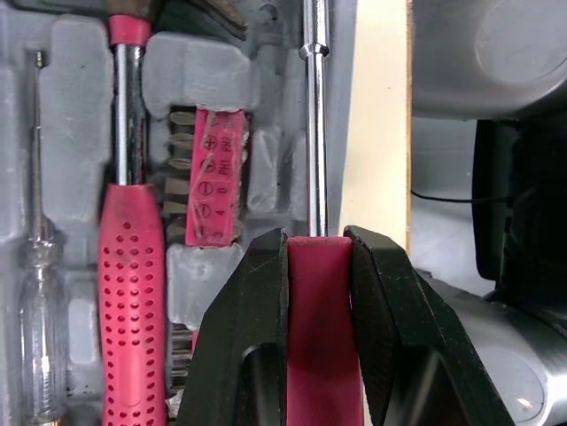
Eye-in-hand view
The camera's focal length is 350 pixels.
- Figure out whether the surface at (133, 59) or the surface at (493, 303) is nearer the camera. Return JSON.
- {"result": "surface at (133, 59)"}
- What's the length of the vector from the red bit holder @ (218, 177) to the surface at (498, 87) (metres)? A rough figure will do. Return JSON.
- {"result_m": 0.21}
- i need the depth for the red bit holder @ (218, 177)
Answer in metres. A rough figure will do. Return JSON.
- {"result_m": 0.12}
